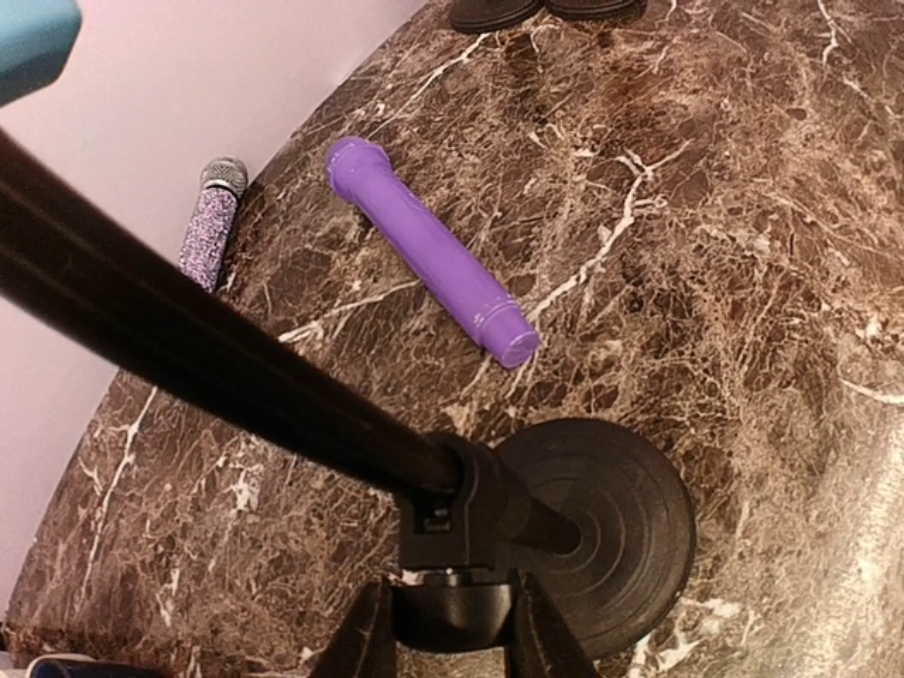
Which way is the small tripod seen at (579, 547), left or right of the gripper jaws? Right.
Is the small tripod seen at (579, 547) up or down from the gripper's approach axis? Down.
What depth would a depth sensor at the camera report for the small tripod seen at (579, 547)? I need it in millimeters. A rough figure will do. 188 mm.
